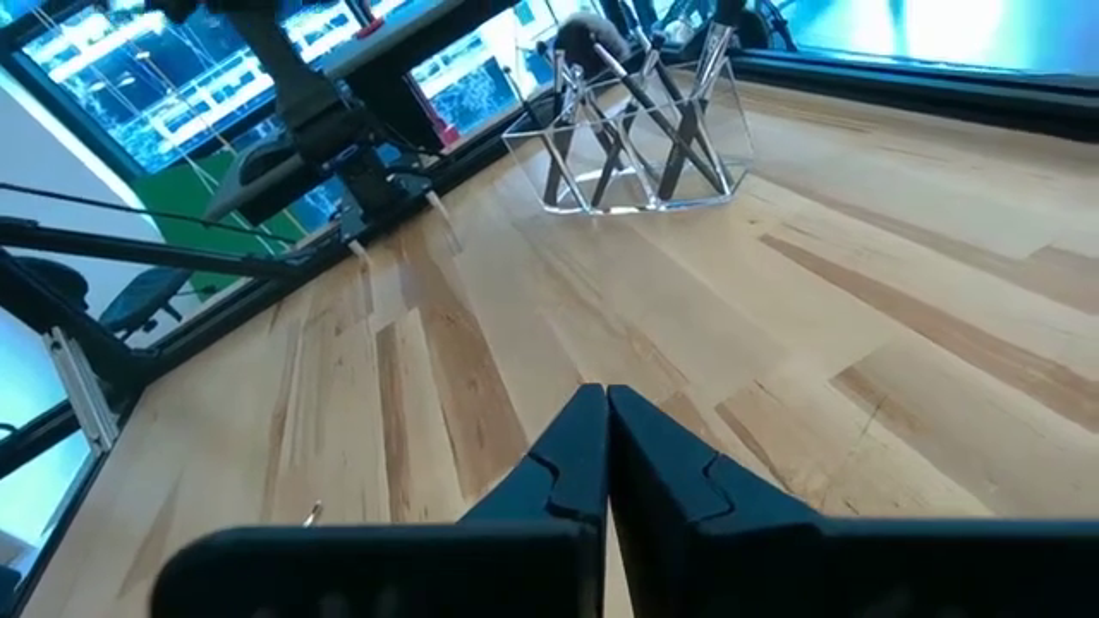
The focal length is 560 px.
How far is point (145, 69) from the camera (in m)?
2.778
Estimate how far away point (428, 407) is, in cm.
36.6
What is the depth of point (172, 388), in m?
0.613
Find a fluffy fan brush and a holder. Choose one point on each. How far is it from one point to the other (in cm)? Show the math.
Fluffy fan brush: pixel (589, 28), depth ≈ 41.6 cm
Holder: pixel (624, 157), depth ≈ 42.0 cm
Difference across the image ≈ 9.9 cm
Depth difference = 42.0 − 41.6 = 0.4 cm
Total distance = √(difference across the image² + depth difference²) = √(9.9² + 0.4²) = 9.9 cm
